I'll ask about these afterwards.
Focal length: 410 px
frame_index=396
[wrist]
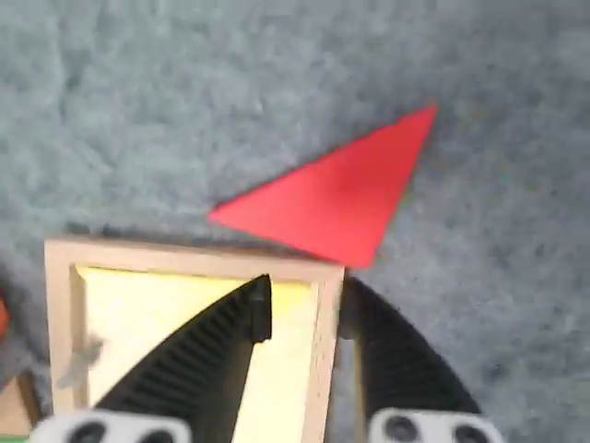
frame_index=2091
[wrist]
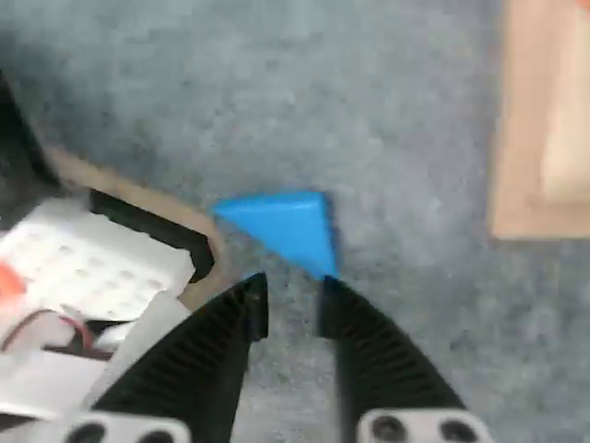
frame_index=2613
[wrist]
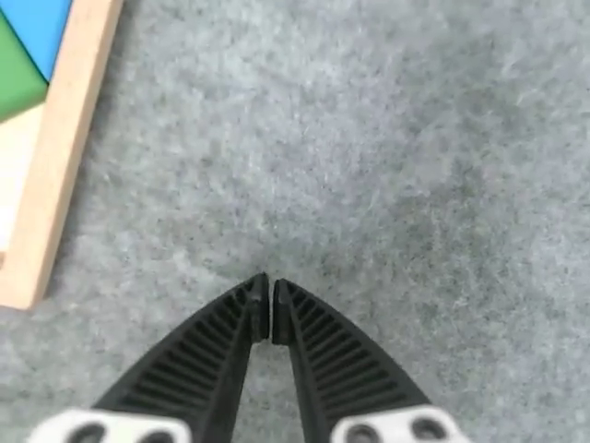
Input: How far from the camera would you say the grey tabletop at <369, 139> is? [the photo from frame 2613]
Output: 13.3 centimetres.
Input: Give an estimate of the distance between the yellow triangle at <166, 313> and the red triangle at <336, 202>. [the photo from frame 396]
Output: 8.6 centimetres.
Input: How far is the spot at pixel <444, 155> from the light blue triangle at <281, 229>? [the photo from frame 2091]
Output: 5.4 centimetres.
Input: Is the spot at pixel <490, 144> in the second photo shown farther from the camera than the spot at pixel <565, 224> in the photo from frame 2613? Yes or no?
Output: No.
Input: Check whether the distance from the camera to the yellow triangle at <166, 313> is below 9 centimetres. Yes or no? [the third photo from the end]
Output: No.
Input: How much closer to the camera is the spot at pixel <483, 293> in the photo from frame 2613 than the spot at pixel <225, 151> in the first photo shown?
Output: 2.4 centimetres.
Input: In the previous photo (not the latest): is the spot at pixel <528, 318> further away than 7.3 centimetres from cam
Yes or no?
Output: Yes.
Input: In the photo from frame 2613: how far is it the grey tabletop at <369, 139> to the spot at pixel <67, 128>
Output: 8.6 centimetres.
